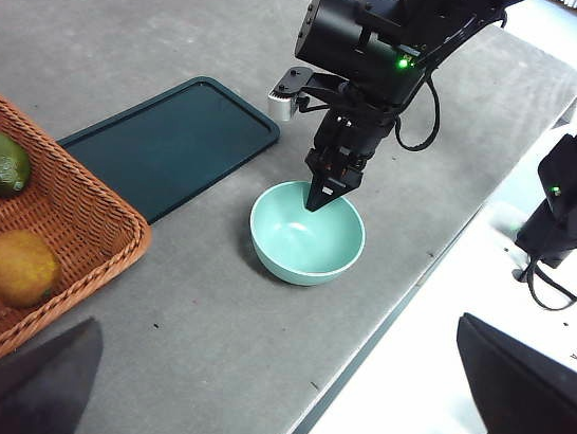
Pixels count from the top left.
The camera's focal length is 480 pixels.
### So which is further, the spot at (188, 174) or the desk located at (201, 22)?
the desk located at (201, 22)

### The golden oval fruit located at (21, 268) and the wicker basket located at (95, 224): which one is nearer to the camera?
the golden oval fruit

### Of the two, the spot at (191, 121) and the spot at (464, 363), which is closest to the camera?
the spot at (464, 363)

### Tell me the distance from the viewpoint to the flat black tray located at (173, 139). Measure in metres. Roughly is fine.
0.61 meters

